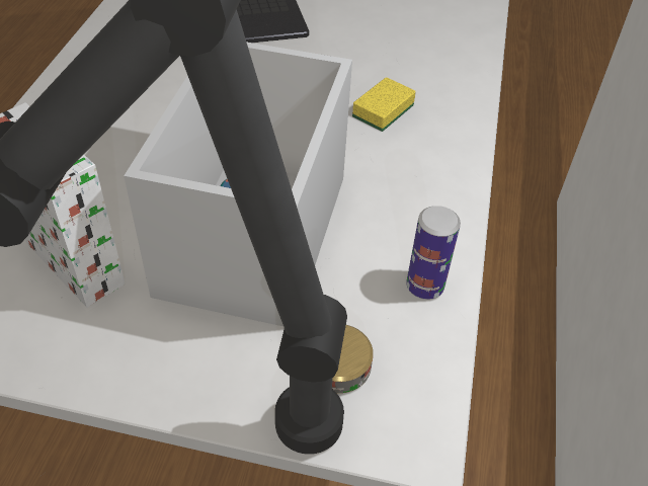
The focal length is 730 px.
The distance from the can at (432, 251) to the sponge at (384, 103) is 15.9 inches.
The can at (432, 251) has a depth from the camera of 36.5 inches.
The sponge at (384, 103) sits 49.1 inches from the camera.
The estimated depth of the spot at (67, 237) from the camera is 34.4 inches.
From the viewpoint of this photo, the spot at (206, 273) is 36.3 inches away.
In this image, the depth of the spot at (205, 193) is roughly 32.1 inches.
